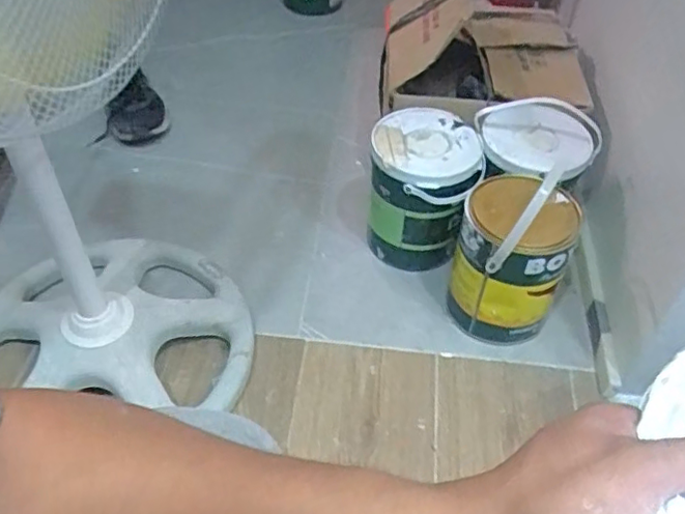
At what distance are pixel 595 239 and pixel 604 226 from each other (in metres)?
0.034

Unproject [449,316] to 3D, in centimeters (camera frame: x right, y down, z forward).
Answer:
(17.4, 9.7, 103.1)

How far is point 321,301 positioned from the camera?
1.046m

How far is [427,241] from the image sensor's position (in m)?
1.057

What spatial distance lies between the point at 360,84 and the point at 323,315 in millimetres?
654

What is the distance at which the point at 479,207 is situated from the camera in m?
0.919

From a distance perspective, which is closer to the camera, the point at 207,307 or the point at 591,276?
the point at 207,307

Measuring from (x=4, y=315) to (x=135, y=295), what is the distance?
0.672ft

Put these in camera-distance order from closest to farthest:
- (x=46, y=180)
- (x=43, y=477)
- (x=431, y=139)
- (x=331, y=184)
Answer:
1. (x=43, y=477)
2. (x=46, y=180)
3. (x=431, y=139)
4. (x=331, y=184)

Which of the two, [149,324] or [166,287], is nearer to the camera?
[149,324]

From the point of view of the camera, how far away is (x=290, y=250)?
3.669 feet

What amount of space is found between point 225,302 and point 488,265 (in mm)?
401

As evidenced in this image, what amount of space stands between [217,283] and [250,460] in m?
0.771

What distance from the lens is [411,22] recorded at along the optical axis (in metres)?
1.184

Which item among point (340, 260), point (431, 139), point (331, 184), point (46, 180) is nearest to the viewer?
point (46, 180)

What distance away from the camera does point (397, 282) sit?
1.080 metres

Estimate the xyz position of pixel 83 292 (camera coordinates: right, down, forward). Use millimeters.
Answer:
(-358, 49, 871)

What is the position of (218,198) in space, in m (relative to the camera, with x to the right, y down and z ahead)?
(-0.238, -0.112, 1.204)

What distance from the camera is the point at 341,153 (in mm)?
1306

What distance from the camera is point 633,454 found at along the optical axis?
0.757ft

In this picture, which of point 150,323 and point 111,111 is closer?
point 150,323

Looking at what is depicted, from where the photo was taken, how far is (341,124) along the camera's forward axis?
4.457 ft

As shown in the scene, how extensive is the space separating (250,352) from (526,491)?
29.30 inches
